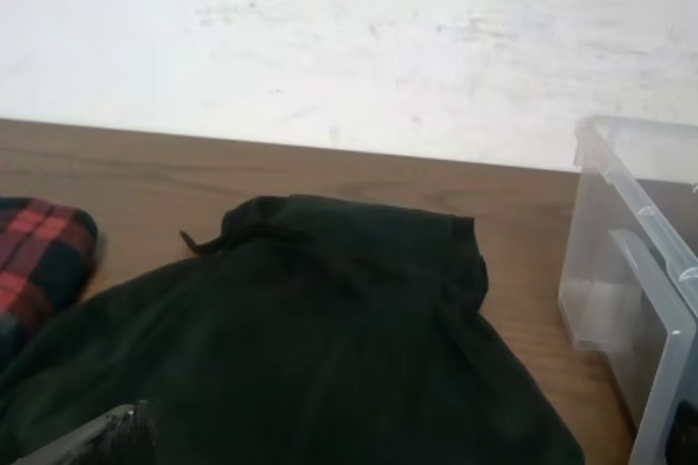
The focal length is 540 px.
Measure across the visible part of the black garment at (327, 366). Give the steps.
True span ≈ 26.4 cm
Edge pixels: (12, 366), (521, 366)
Apparent span = 521 − 12 = 509 px
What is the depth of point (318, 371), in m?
0.273
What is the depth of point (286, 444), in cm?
24.1
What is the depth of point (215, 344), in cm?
27.9
